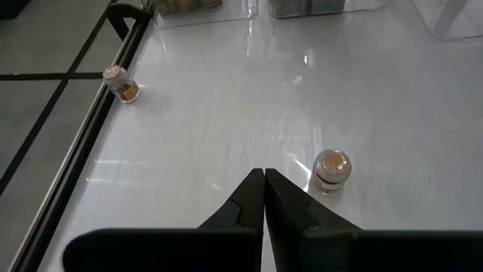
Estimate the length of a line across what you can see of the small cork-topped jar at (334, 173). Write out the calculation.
Actual span ≈ 3.7 cm
Endpoints: (314, 163), (346, 179)
Span in the image = √((346 − 314)² + (179 − 163)²) = 36 px
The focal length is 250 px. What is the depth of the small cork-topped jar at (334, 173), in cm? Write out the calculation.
Depth = focal length × actual span / span in the image = 250 × 3.7 / 36 = 25.7 cm
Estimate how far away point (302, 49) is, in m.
0.438
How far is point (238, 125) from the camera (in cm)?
37.6
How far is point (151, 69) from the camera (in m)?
0.470
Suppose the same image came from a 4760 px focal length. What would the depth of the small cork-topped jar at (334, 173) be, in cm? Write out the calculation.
Depth = focal length × actual span / span in the image = 4760 × 3.7 / 36 = 489.2 cm
